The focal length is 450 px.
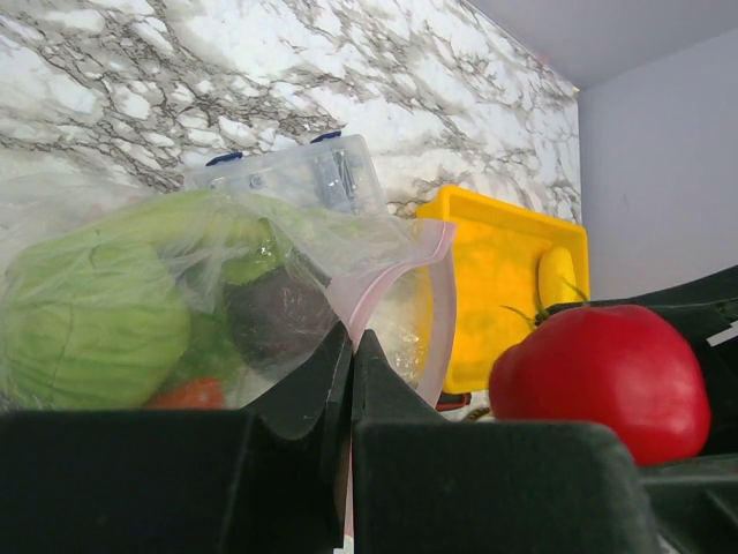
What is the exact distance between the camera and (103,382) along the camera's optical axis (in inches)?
8.58

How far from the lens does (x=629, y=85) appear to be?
0.889 metres

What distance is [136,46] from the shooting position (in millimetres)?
383

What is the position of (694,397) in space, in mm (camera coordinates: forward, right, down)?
(149, 108, 38)

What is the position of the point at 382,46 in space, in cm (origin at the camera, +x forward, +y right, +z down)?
(57.6, 1.3, -30.2)

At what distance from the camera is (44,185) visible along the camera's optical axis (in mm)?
333

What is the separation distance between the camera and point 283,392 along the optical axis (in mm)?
88

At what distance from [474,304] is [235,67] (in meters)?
0.426

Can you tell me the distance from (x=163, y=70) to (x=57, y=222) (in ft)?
0.538

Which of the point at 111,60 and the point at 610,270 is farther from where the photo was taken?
the point at 610,270

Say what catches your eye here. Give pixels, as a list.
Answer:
- bag [381,248]

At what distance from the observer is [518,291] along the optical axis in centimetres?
72.6

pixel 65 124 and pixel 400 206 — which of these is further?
pixel 400 206

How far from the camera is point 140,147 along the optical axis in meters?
0.379

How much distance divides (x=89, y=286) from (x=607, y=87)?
3.357 feet

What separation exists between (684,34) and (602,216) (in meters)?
0.336

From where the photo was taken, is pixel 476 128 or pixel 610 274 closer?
pixel 476 128

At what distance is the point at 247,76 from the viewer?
0.449m
